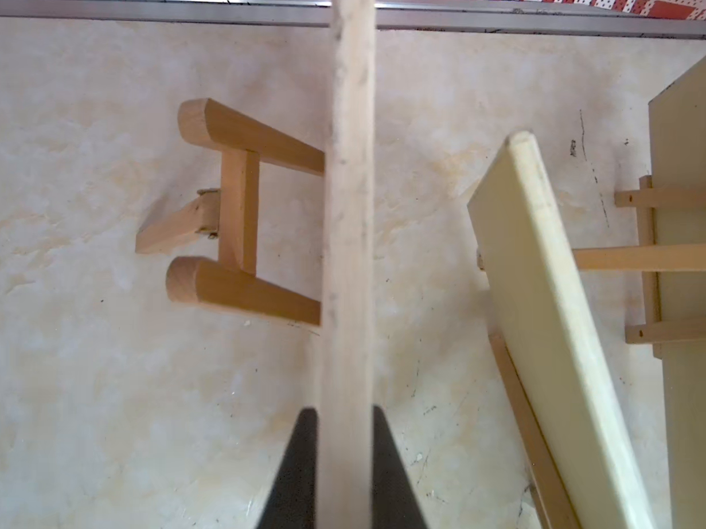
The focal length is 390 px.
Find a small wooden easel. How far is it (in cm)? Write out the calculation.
Position in the image: (218, 282)
Edge pixels: (223, 308), (255, 119)
Apparent size = √((255 - 223)² + (308 - 119)²) = 192 px
True size ≈ 8.9 cm
Distance from the camera = focal length · true size / apparent size = 390 · 8.9 / 192 = 18.1 cm
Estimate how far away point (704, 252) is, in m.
0.280
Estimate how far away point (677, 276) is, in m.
0.389
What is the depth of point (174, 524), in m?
0.355
